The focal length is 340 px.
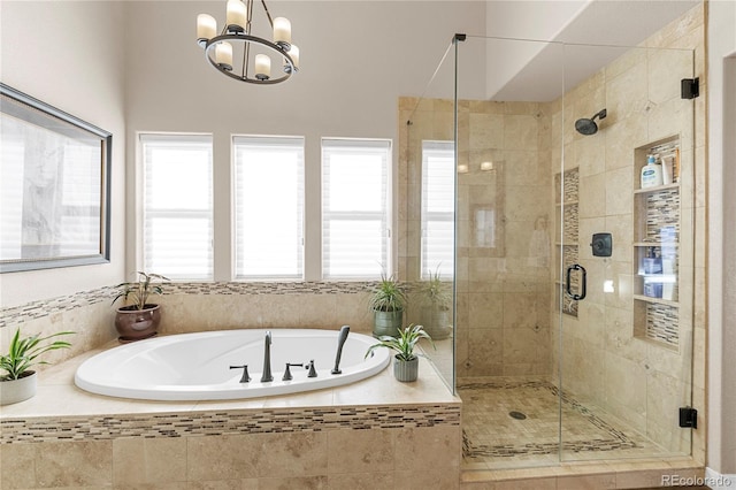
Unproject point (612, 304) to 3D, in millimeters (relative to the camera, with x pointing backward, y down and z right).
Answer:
(-2123, 367, 1515)

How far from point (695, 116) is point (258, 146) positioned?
111 inches

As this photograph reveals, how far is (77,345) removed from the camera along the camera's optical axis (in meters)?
2.23

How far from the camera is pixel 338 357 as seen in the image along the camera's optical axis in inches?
76.1

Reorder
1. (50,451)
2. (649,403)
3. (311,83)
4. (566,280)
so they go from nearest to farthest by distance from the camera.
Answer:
1. (50,451)
2. (649,403)
3. (566,280)
4. (311,83)

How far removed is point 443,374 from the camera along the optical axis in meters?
1.90

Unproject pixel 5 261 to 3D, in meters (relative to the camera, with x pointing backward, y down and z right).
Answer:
(-1.70, 0.08, -1.80)

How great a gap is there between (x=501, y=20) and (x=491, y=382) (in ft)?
9.22

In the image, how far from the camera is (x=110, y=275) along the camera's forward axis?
2527 millimetres

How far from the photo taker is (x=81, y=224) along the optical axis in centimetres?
224

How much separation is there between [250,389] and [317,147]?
1873 mm

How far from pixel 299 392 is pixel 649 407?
197cm

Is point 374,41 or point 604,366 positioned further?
point 374,41

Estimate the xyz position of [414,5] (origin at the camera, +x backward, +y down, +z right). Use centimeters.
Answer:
(-281, -197, 38)

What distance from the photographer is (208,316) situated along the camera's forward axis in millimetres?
2721

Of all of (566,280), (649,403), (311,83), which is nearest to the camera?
(649,403)

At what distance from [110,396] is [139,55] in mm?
2476

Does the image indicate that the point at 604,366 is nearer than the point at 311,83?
Yes

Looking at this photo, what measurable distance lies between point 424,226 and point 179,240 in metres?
1.96

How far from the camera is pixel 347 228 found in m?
2.87

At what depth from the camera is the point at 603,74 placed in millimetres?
2195

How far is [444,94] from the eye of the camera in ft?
6.94

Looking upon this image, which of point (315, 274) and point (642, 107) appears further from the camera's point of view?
point (315, 274)
